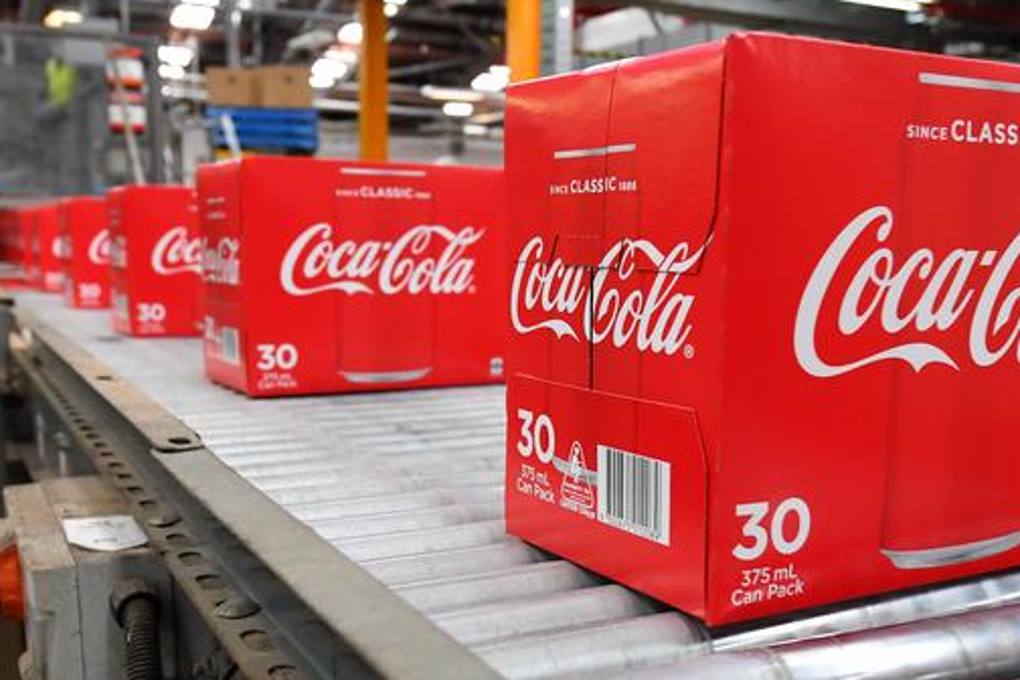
The estimated width of the coca-cola box at (351, 274) is 29 centimetres.
The camera is separated from the coca-cola box at (351, 274) by 166 centimetres.
